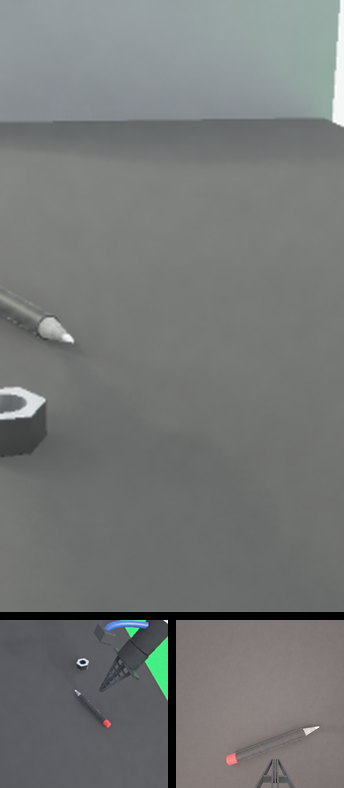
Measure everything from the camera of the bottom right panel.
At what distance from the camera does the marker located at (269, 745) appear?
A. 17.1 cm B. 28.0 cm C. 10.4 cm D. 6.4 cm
A. 17.1 cm
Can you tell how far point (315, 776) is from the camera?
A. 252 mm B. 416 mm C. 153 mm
C. 153 mm
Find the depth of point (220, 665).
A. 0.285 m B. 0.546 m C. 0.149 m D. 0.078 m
A. 0.285 m
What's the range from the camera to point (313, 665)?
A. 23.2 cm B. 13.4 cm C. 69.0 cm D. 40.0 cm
A. 23.2 cm
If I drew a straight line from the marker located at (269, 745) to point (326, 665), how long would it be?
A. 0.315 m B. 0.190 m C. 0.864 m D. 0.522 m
B. 0.190 m
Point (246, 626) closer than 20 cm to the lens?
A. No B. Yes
A. No
